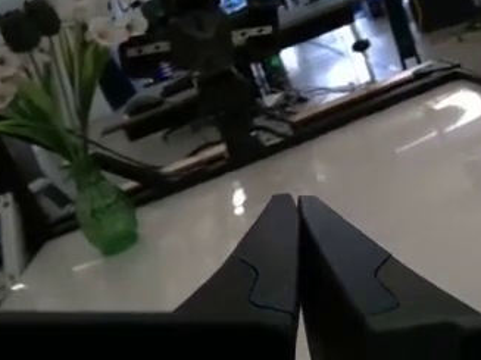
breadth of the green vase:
74 mm.
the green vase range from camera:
625 mm.
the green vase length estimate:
117 mm.
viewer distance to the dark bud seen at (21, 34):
495 mm.
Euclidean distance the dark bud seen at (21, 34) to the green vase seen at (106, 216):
254 mm.
